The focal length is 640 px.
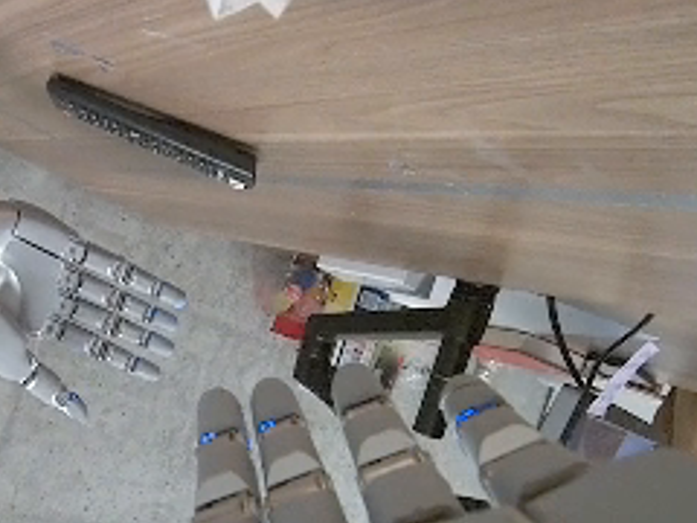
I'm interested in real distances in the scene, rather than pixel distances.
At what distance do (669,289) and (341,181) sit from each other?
250mm

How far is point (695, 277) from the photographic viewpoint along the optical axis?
0.52 meters

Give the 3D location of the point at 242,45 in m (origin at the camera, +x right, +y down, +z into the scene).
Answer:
(-0.058, -0.101, 0.354)

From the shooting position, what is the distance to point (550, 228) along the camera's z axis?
498 mm

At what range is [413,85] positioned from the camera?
350 millimetres

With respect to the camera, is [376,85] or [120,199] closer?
[376,85]

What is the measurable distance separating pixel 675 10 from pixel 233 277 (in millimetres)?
1007

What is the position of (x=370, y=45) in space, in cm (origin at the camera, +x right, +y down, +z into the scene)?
(0.5, -8.6, 32.2)

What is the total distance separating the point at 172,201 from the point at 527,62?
60.8 centimetres

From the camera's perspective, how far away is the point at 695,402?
1378 mm

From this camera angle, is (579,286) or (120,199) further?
(120,199)

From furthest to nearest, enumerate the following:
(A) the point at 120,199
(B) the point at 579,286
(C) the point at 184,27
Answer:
(A) the point at 120,199
(B) the point at 579,286
(C) the point at 184,27

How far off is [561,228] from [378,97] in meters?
0.18

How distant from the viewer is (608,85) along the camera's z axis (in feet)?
1.01

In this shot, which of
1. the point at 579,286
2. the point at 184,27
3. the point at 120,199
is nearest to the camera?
the point at 184,27

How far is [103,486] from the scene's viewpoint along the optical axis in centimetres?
102.4

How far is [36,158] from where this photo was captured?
0.84m

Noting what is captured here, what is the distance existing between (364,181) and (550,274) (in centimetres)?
19.7

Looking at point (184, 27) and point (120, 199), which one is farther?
point (120, 199)

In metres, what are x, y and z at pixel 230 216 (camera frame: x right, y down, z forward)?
(-0.144, -0.050, 0.792)

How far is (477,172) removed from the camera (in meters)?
0.44

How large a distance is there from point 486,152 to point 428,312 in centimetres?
42.6

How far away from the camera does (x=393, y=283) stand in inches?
33.76
